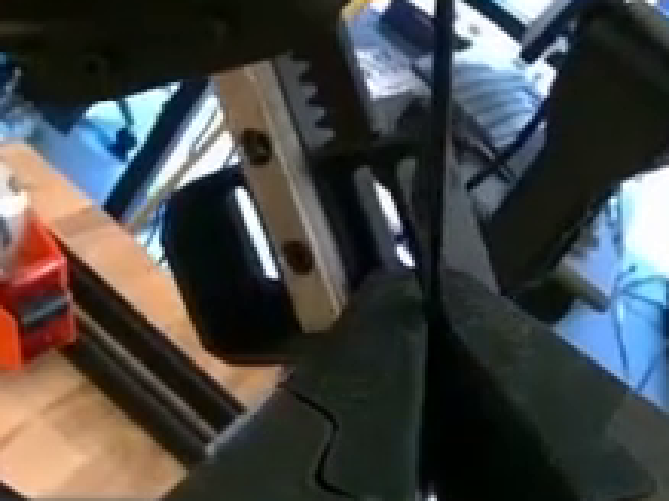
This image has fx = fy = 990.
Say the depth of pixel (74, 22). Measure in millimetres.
around 138 millimetres
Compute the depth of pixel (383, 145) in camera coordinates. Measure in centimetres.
around 17.3 centimetres
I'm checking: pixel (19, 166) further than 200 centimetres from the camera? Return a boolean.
false
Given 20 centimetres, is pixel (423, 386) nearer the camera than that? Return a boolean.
true
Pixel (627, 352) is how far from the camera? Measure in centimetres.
around 122.4 centimetres
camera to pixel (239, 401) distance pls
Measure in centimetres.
around 77.1 centimetres
